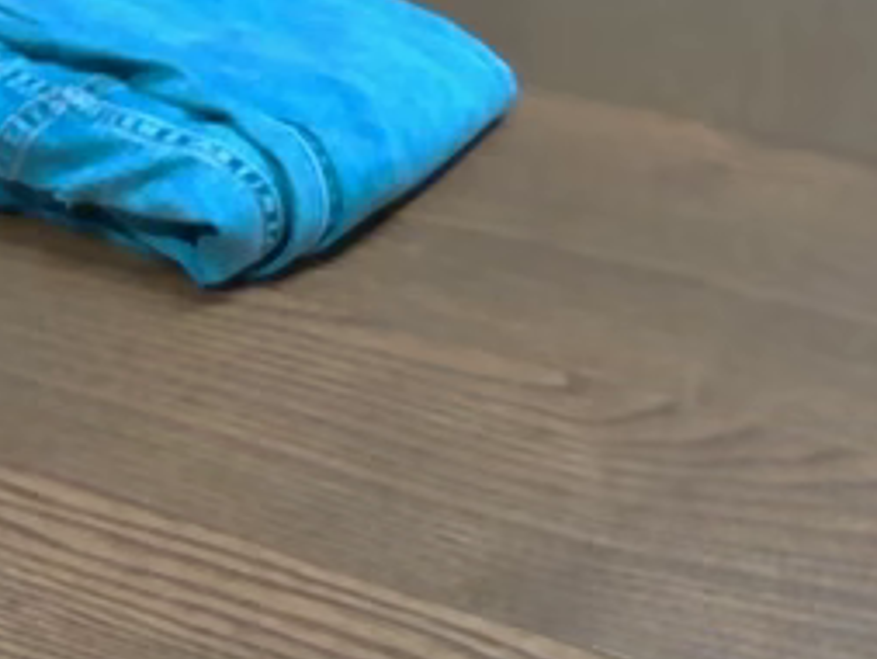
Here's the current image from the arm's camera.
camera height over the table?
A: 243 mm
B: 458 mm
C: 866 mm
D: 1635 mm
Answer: A
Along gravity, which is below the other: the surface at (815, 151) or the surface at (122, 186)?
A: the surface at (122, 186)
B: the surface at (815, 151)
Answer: B
